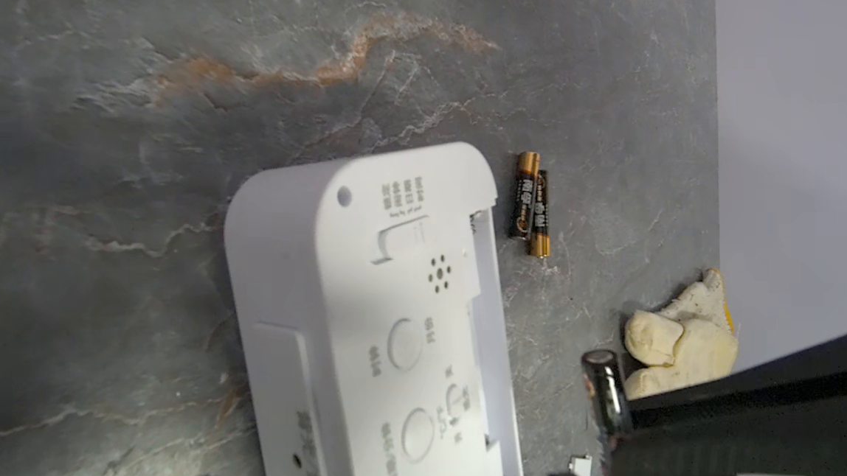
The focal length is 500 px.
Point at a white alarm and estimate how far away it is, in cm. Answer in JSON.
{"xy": [363, 264], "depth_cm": 11.6}
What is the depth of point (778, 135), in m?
0.58
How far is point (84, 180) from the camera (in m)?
0.12
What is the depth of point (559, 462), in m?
0.28
